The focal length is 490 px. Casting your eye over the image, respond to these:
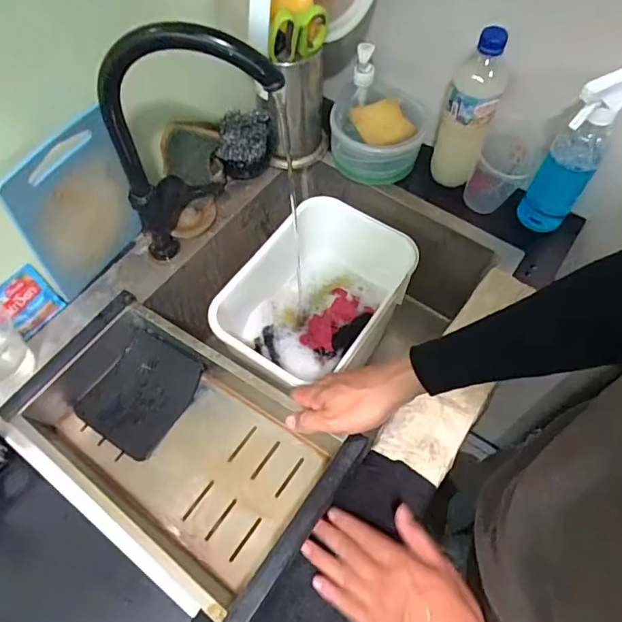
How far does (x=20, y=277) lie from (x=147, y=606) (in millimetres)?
386

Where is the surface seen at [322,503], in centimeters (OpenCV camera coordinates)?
(1.1, 17.5, 44.5)

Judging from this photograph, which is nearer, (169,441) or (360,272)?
(169,441)

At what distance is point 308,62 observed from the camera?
64.9cm

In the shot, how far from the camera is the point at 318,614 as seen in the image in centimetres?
47.0

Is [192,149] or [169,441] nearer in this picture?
[169,441]

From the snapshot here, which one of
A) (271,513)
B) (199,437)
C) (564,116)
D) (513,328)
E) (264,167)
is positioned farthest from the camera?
(264,167)

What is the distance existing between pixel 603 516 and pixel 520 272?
0.468 metres

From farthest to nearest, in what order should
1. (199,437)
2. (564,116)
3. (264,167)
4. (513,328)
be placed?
(264,167), (564,116), (199,437), (513,328)

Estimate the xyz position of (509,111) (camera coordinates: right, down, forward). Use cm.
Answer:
(27.8, -28.0, 68.7)

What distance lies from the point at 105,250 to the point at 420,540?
0.495 m

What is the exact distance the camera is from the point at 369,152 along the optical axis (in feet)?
2.265

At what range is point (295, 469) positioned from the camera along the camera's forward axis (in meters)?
0.527

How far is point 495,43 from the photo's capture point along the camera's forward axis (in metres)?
0.570

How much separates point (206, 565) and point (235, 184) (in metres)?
0.511

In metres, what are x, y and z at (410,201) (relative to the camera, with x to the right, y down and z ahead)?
(0.148, -0.164, 0.733)

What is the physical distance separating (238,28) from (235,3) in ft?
0.098

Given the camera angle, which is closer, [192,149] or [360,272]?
[192,149]

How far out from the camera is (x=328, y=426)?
45.9cm

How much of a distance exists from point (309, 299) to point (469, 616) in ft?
1.625

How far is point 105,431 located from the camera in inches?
22.95

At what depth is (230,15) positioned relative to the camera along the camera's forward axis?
58.3 centimetres

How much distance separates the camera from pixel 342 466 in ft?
1.505
